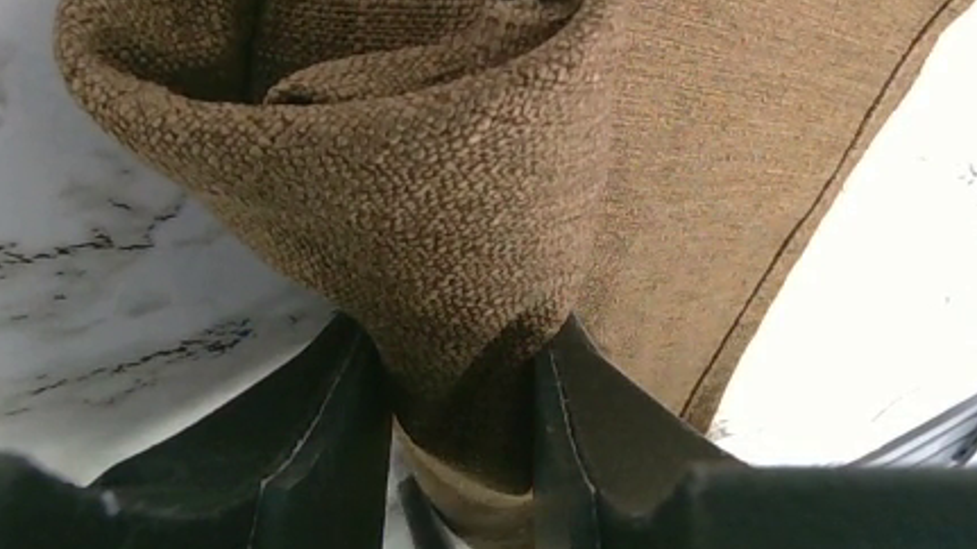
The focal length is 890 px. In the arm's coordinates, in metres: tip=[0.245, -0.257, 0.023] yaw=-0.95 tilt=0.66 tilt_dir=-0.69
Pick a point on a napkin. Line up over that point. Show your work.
Napkin: at (721, 23)
Where the gripper would land: (424, 265)
Gap right in the picture: about 0.066 m
Gap up in the picture: about 0.027 m
Picture right, in the arm's axes = (cos(yaw), sin(yaw)) = (cos(-0.95), sin(-0.95)) = (0.582, -0.813)
Picture up, in the arm's axes = (-sin(yaw), cos(yaw)) = (0.813, 0.582)
Move = gap right * picture right + gap up * picture up = 0.066 * (0.582, -0.813) + 0.027 * (0.813, 0.582) = (0.060, -0.038) m
New position = tip + move = (0.245, -0.257) + (0.060, -0.038) = (0.305, -0.295) m
Distance to move = sqrt(0.060^2 + (-0.038)^2) = 0.071 m
Lined up before moving (within 0.02 m)? 0.071 >= 0.02, so no
